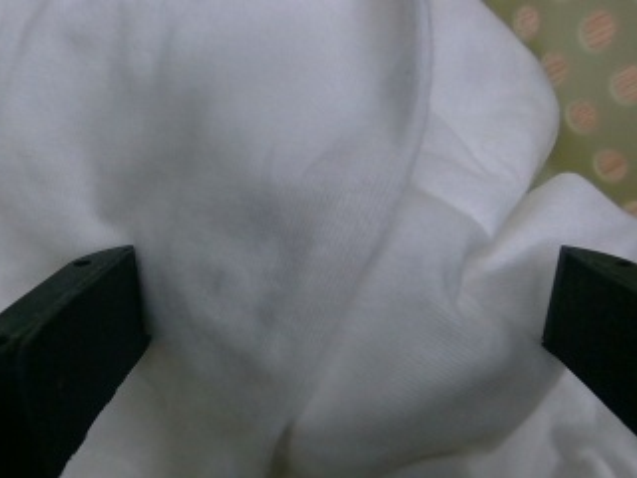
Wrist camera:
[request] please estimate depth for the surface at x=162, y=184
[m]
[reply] 0.080 metres.
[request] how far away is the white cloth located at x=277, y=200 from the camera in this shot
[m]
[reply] 0.072 metres.
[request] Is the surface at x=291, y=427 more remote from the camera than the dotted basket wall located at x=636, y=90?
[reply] No.
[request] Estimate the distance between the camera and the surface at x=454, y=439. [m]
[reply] 0.085 metres.
